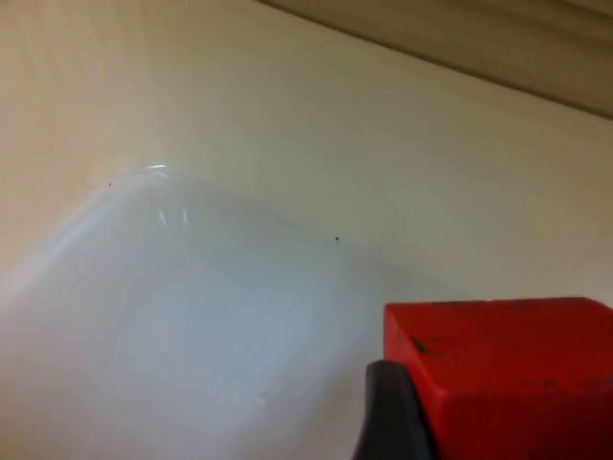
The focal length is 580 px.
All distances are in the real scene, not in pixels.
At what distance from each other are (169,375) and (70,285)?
7.4 centimetres

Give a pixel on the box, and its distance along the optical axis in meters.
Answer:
(192,316), 0.294 meters

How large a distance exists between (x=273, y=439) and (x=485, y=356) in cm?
18.1

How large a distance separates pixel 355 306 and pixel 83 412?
0.14m

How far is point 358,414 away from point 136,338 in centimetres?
11.3

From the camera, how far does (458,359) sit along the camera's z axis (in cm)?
9.7

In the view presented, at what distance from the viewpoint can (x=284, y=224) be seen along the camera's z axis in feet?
1.09

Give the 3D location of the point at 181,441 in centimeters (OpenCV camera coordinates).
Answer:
(-5.4, 8.5, 25.7)

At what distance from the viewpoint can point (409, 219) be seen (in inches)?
11.65

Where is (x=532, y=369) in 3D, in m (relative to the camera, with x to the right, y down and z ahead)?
(0.035, 0.019, 0.092)

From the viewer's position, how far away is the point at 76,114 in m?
0.31

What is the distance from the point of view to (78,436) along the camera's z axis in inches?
10.05

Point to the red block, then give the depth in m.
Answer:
[509, 375], 0.090 m

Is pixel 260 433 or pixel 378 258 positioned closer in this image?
pixel 260 433

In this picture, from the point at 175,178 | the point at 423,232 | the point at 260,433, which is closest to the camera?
the point at 260,433

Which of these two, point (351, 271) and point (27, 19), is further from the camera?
point (351, 271)

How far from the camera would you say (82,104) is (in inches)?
12.22

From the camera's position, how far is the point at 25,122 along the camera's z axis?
0.937 ft

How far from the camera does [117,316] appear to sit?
291 millimetres
